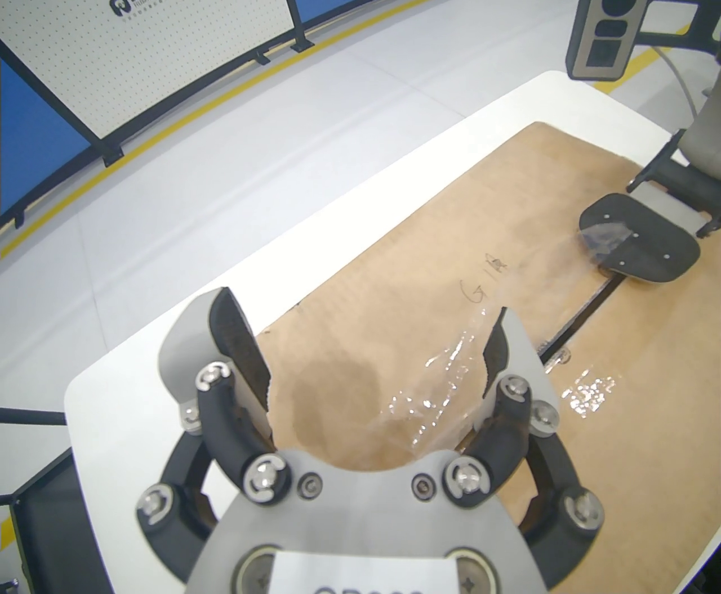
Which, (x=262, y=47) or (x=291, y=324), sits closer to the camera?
(x=291, y=324)

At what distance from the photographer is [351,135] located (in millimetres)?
1416

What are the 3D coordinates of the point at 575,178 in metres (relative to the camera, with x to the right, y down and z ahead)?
(0.151, -0.086, 0.187)

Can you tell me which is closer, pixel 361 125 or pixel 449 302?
pixel 449 302

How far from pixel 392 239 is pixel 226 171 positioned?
1.616 m

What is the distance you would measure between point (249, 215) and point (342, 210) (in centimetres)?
106.7

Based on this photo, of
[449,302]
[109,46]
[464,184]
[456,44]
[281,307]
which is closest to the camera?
[449,302]

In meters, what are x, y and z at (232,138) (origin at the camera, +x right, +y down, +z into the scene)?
(-0.799, -0.939, 1.543)

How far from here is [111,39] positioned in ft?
4.131

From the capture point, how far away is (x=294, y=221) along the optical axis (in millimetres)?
1233

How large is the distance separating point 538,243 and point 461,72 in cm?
192.4

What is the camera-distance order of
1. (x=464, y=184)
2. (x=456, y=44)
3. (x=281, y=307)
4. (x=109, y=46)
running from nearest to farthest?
(x=464, y=184), (x=281, y=307), (x=109, y=46), (x=456, y=44)

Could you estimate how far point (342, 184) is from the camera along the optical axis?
1.286 metres

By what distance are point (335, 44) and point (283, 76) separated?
47.1 centimetres

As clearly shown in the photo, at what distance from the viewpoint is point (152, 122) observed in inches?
67.24

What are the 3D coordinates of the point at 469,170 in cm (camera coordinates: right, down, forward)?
(7.9, -9.8, 20.6)

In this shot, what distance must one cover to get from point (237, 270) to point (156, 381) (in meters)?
0.180

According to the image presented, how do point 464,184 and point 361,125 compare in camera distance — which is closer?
point 464,184

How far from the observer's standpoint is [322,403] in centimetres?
15.0

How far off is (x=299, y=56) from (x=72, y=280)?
6.530 feet

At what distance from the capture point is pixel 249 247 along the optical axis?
1.211 meters

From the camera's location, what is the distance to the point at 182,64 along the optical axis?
61.16 inches

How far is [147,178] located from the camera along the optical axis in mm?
1510
